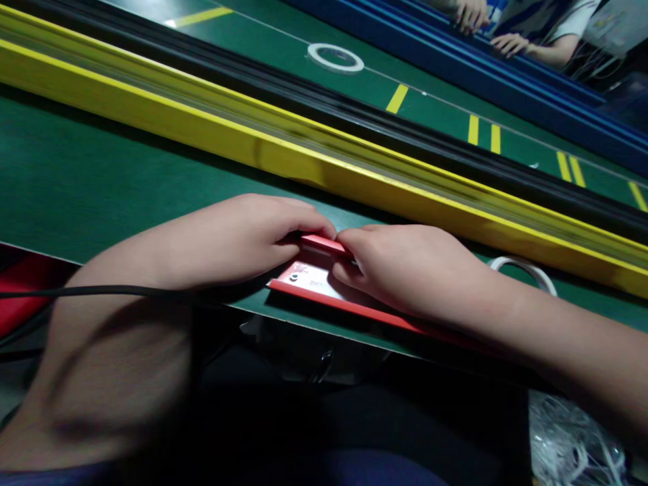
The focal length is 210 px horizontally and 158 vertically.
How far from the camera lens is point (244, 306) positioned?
18.3cm

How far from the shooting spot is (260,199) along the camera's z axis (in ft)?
0.490

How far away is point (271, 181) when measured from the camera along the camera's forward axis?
240 millimetres

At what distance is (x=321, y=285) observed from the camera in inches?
7.82

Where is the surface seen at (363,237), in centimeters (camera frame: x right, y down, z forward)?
(3.0, -0.5, 15.3)

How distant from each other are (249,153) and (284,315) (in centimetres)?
21.2

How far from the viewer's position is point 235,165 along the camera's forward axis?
0.793 feet

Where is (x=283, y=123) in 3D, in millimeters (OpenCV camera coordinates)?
(-43, -173, 230)

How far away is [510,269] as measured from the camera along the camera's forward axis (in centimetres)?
27.6

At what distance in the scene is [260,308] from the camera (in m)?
0.184

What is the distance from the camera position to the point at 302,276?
19.9cm

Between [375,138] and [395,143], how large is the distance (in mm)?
26

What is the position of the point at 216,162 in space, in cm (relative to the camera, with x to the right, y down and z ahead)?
(-11.7, -11.8, 24.1)

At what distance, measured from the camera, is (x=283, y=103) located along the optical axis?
0.822 feet
